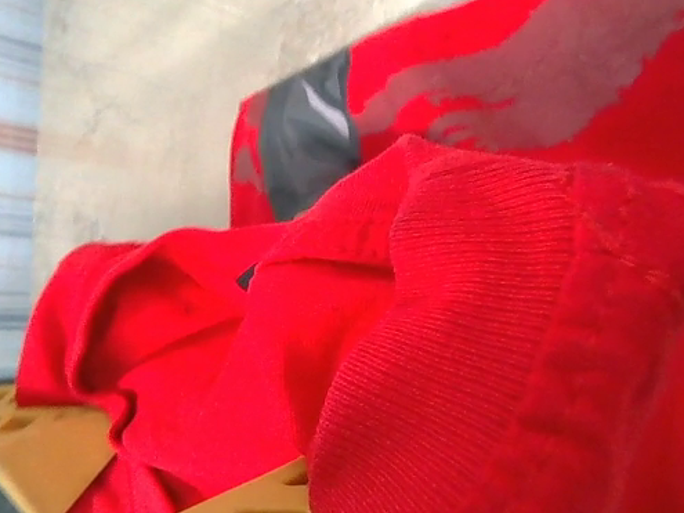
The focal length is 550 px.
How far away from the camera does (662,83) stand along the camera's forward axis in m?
0.132

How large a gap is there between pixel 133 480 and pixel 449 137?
0.143 metres

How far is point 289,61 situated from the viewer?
27.7 centimetres

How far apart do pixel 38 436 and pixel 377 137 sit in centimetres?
14.5

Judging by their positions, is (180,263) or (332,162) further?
(332,162)

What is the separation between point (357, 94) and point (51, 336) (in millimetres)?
130

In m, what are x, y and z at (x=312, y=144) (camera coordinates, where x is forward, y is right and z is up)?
(0.206, -0.011, 0.042)

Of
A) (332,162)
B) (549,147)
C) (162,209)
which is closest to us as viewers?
(549,147)

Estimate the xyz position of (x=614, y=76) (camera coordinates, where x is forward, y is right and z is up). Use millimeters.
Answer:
(139, 70, 46)

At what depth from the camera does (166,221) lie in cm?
37.2

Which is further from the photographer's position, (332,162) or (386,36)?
(332,162)

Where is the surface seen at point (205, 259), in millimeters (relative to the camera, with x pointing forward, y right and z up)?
(166, -41, -1)

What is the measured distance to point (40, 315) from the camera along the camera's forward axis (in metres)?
0.186

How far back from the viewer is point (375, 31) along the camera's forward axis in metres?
0.231

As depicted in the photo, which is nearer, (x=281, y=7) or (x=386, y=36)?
(x=386, y=36)

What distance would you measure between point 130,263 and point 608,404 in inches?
5.77

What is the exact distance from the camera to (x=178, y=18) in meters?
0.377

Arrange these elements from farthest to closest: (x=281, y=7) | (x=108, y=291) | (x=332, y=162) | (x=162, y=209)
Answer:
(x=162, y=209) > (x=281, y=7) > (x=332, y=162) > (x=108, y=291)

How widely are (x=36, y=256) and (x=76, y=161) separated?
164 mm

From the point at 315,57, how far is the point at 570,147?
0.151m

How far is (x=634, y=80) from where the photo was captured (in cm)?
13.6

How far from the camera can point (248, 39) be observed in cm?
30.8

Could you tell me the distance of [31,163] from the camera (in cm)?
69.6
